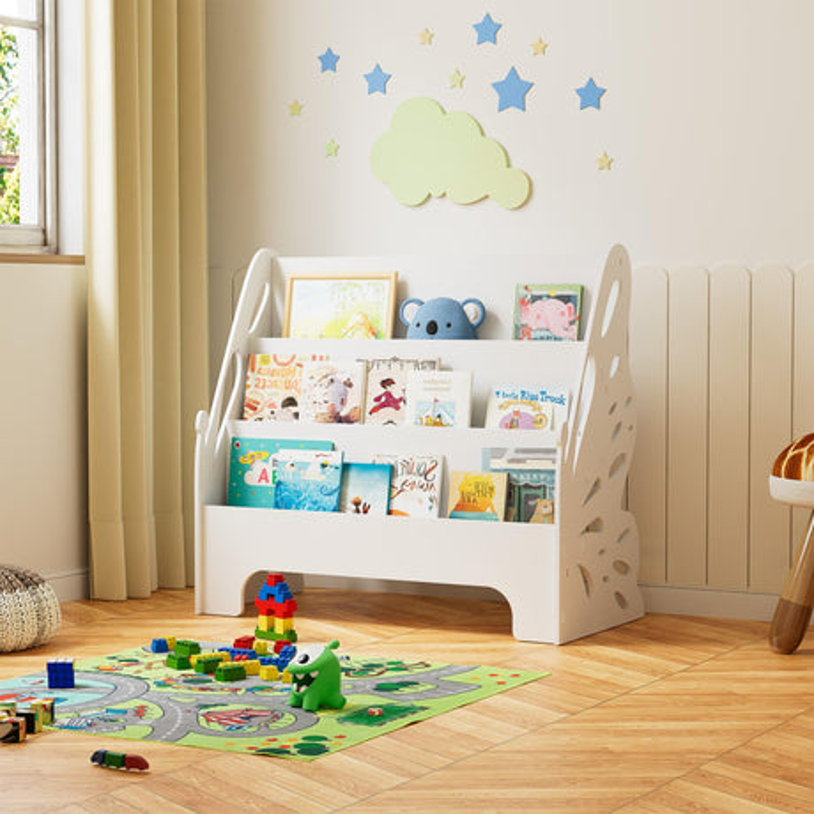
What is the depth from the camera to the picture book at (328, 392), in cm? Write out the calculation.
Edge pixels: (300, 392), (365, 392)
True size parallel to the image plane ≈ 15.8 cm
Apparent size = 365 − 300 = 65 px
Focal length ≈ 1380 px
Depth = focal length × true size ÷ apparent size = 1380 × 15.8 ÷ 65 = 335.4 cm
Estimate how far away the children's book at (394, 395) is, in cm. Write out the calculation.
Edge pixels: (366, 367), (440, 367)
True size parallel to the image plane ≈ 17.8 cm
Apparent size = 440 − 366 = 74 px
Depth = focal length × true size ÷ apparent size = 1380 × 17.8 ÷ 74 = 331.9 cm
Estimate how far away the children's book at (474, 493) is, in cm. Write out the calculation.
Edge pixels: (448, 496), (506, 496)
True size parallel to the image plane ≈ 13.2 cm
Apparent size = 506 − 448 = 58 px
Depth = focal length × true size ÷ apparent size = 1380 × 13.2 ÷ 58 = 314.1 cm
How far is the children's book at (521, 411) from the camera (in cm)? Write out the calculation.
Edge pixels: (487, 406), (567, 410)
True size parallel to the image plane ≈ 18.6 cm
Apparent size = √((567 − 487)² + (410 − 406)²) = 80 px
Depth = focal length × true size ÷ apparent size = 1380 × 18.6 ÷ 80 = 320.9 cm
